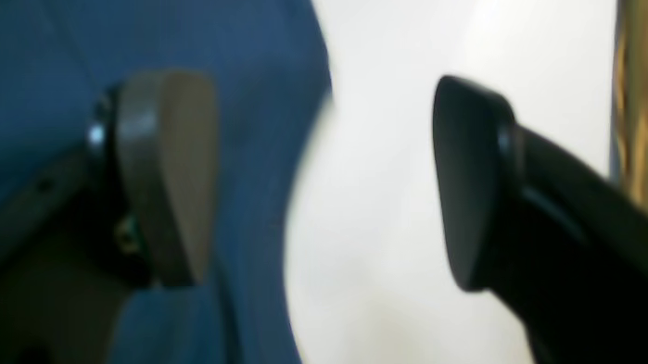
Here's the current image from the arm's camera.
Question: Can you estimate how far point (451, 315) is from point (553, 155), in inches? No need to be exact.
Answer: 9

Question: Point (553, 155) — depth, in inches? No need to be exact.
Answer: 3

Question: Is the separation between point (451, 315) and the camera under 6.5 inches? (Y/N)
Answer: N.

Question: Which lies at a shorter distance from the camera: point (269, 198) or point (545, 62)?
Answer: point (269, 198)

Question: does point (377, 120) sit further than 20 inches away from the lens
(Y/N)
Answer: N.

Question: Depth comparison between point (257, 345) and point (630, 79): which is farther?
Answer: point (630, 79)

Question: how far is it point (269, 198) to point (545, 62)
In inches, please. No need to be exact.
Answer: 8

